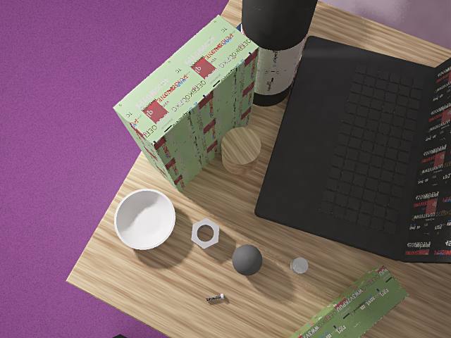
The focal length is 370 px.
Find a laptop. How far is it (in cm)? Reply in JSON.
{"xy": [365, 153], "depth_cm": 57.6}
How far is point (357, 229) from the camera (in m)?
0.543
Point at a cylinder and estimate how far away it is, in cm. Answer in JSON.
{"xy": [299, 265], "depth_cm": 51.9}
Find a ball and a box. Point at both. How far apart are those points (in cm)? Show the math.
Ball: pixel (246, 260), depth ≈ 50.2 cm
Box: pixel (193, 101), depth ≈ 39.5 cm
Offset in the image plane ≈ 20.4 cm
Depth offset = 50.2 - 39.5 = 10.7 cm
Distance = √(offset in the image plane² + depth offset²) = √(20.4² + 10.7²) = 23.0 cm
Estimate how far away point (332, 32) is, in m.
0.657
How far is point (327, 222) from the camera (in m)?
0.547
